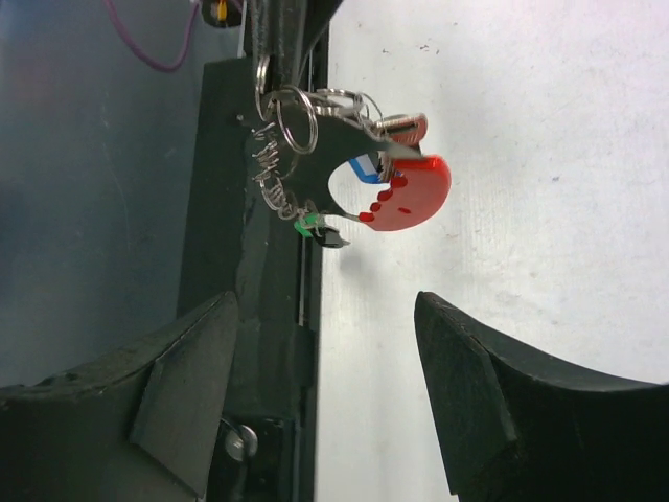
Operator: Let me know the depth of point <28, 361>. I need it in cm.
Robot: 46.2 centimetres
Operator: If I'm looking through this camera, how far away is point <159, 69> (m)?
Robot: 0.531 metres
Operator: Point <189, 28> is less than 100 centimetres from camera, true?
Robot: Yep
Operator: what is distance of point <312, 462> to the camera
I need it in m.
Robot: 0.365 metres
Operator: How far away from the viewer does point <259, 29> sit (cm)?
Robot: 14.1 centimetres
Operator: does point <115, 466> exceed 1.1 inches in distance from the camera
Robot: Yep
